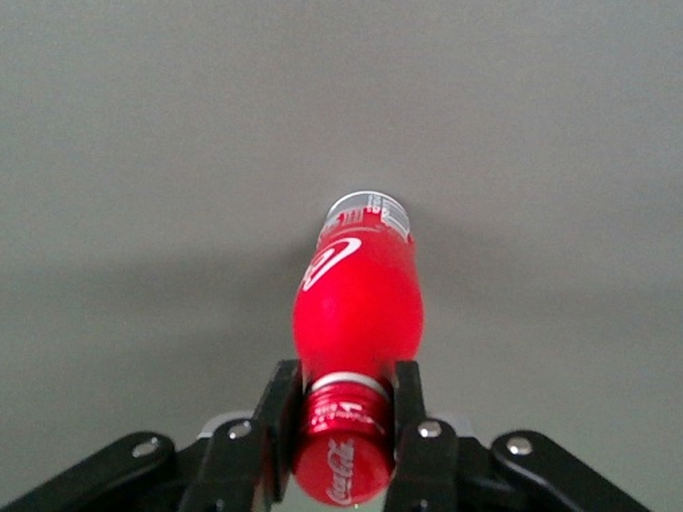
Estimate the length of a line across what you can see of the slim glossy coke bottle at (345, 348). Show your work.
True size: about 3.8 cm
Edges: (296, 348), (416, 348)
Size in pixels = 416 - 296 = 120 px
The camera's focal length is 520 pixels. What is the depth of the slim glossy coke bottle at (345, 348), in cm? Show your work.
Depth = focal length * true size / size in pixels = 520 * 3.8 / 120 = 16.5 cm
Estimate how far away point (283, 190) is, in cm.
29.7
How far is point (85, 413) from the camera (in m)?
0.33
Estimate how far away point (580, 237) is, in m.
0.31
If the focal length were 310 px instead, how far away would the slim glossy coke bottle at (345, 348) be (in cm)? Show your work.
Depth = focal length * true size / size in pixels = 310 * 3.8 / 120 = 9.8 cm
